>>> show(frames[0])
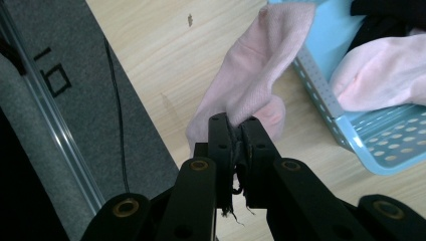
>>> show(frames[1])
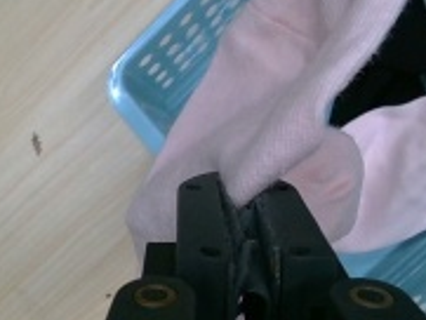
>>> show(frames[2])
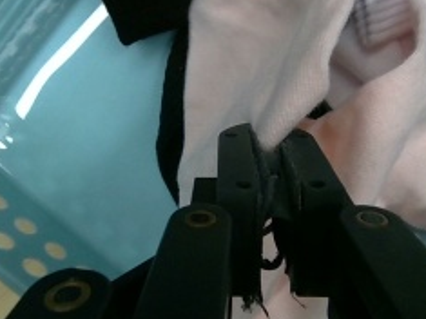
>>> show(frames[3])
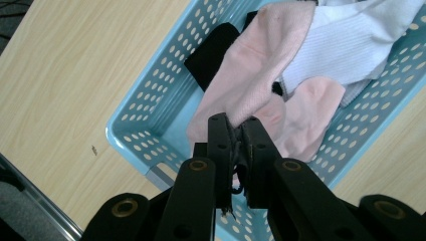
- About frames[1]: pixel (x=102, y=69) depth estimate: 349 mm
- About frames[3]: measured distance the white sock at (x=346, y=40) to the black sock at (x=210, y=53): 145 mm
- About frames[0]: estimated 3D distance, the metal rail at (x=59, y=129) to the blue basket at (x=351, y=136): 1142 mm
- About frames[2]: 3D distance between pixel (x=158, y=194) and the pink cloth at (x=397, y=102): 109 mm
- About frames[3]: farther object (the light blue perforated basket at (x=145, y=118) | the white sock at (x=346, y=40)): The light blue perforated basket
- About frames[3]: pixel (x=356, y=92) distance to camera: 251 mm
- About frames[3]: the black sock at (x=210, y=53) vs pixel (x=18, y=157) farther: Pixel (x=18, y=157)
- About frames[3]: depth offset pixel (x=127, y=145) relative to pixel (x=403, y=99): 45 mm
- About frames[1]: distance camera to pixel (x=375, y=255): 314 mm
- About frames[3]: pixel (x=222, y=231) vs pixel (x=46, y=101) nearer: Pixel (x=222, y=231)
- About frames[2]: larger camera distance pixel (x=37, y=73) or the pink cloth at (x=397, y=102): Pixel (x=37, y=73)
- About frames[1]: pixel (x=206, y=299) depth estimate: 79 mm
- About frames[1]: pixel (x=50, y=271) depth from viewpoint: 344 mm
